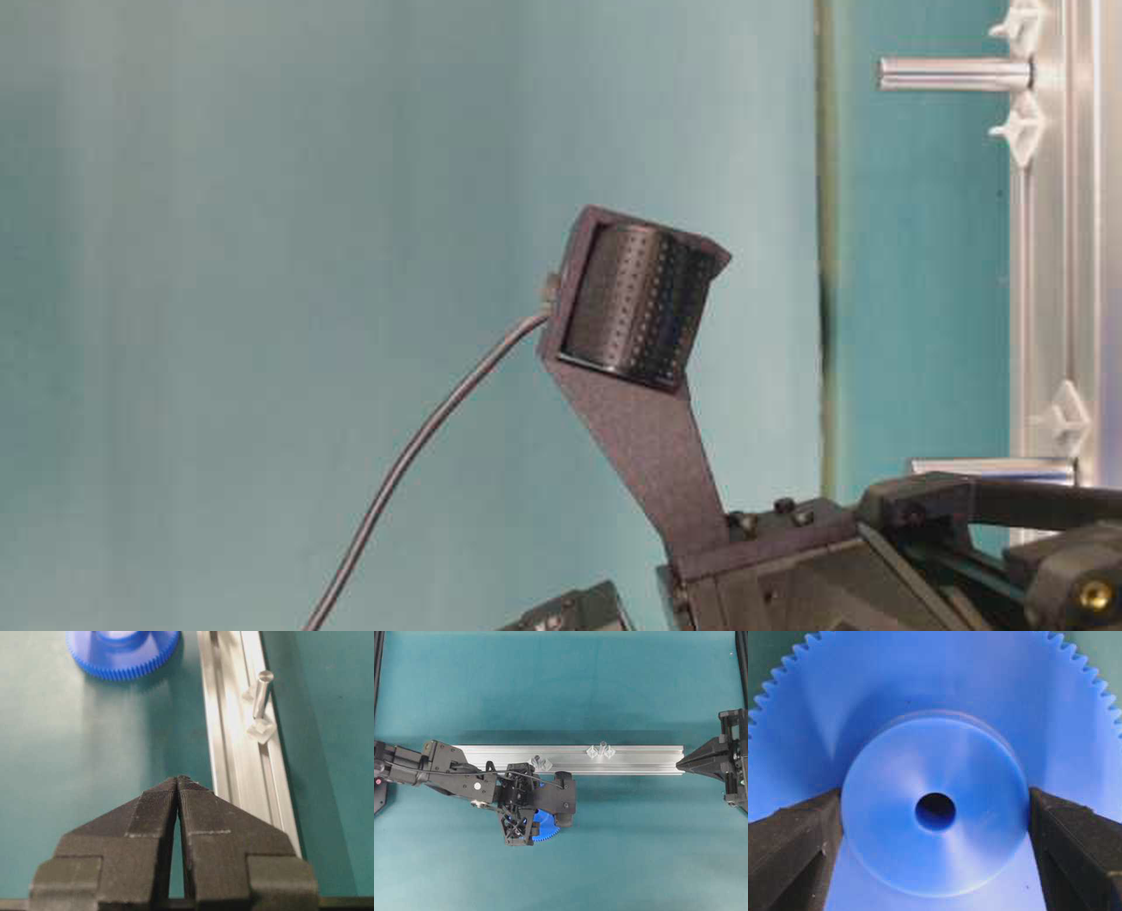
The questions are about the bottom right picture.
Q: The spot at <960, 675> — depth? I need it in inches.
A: 6.3 inches
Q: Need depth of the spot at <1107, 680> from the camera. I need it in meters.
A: 0.174 meters
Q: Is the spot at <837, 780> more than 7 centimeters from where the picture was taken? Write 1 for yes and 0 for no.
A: 1
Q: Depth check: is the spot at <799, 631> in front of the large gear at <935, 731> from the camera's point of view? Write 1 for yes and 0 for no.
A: 0
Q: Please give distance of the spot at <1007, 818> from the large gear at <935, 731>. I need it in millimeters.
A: 33 millimeters
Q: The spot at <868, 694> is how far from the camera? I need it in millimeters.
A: 161 millimeters
